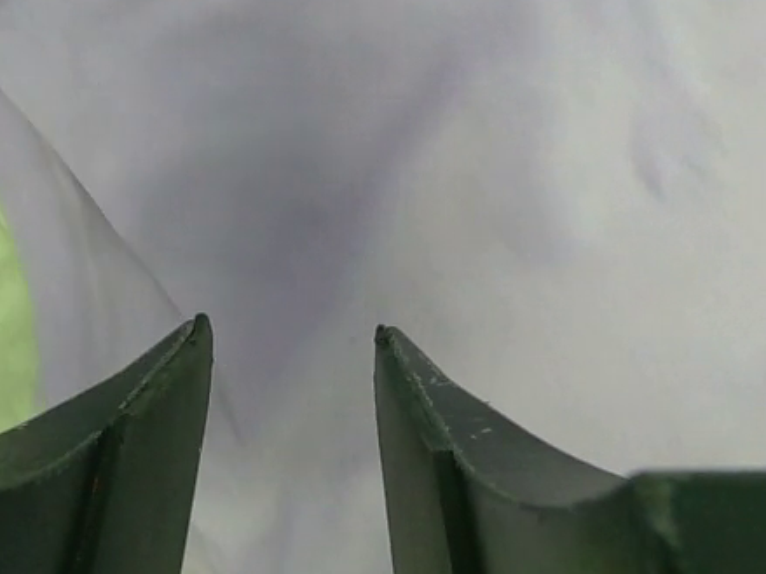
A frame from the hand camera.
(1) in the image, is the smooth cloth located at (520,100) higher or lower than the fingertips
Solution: higher
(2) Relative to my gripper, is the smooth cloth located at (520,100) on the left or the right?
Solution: right
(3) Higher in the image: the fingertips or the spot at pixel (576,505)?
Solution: the fingertips
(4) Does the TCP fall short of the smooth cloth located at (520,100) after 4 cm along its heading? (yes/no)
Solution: yes
